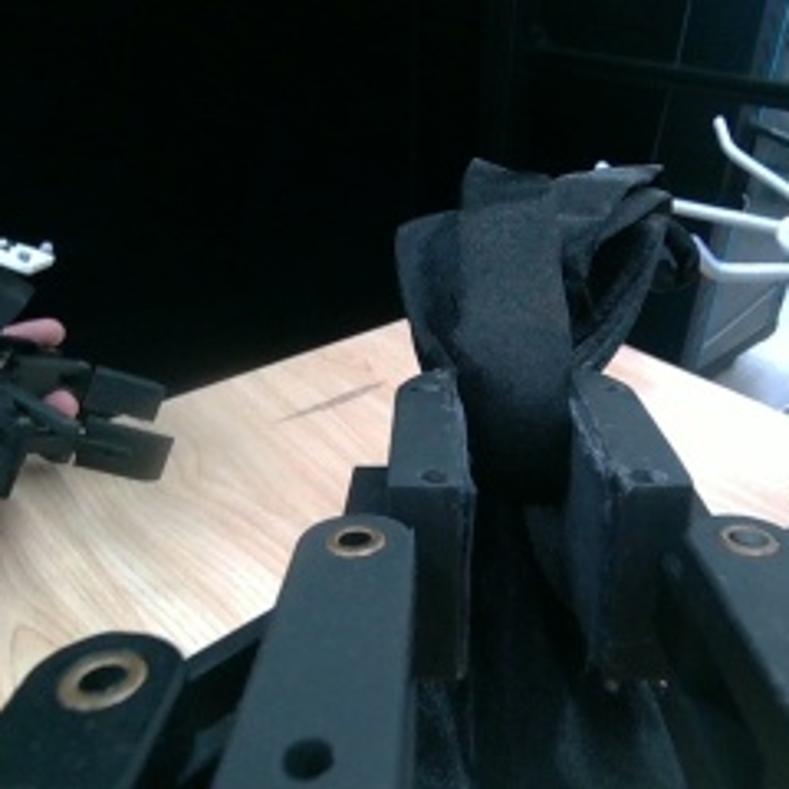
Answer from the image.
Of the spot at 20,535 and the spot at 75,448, the spot at 75,448 is higher.
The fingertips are 20 cm off the table.
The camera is 26 cm above the table.
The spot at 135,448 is 7 cm above the table.
